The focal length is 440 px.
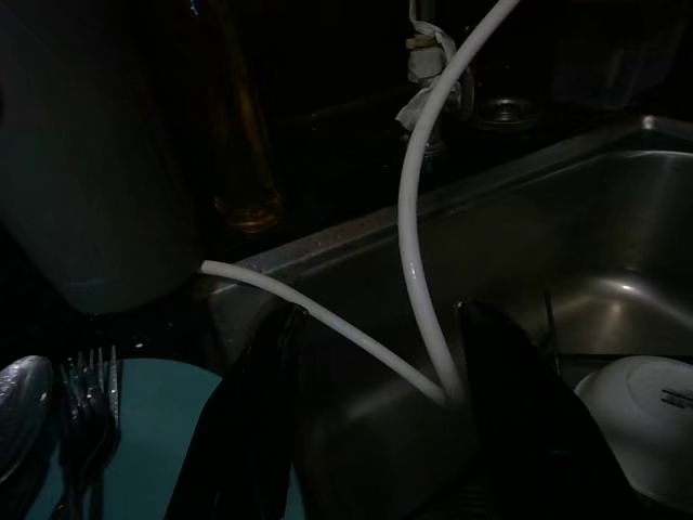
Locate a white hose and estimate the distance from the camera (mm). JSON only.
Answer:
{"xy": [410, 249], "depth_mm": 243}

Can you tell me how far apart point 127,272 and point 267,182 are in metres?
0.13

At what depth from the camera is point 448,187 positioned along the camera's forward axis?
0.41 m

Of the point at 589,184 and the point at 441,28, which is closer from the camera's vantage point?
the point at 441,28

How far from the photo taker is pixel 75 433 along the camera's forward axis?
21.7 cm

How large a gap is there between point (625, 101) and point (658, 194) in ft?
0.35

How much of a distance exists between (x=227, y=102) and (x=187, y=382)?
7.70 inches

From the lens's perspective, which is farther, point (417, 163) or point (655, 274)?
point (655, 274)

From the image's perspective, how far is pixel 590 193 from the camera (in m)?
0.47

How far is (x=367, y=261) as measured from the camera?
392mm

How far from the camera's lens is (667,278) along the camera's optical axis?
0.50 metres

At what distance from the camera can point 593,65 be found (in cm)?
46.6

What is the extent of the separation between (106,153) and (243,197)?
0.12m

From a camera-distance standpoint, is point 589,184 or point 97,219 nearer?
point 97,219

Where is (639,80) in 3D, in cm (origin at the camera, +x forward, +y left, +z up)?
(46.9, -32.0, 19.2)

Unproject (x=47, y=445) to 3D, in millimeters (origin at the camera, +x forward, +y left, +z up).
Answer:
(215, 145, -92)

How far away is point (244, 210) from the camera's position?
1.221 ft

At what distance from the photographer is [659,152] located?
0.45 metres
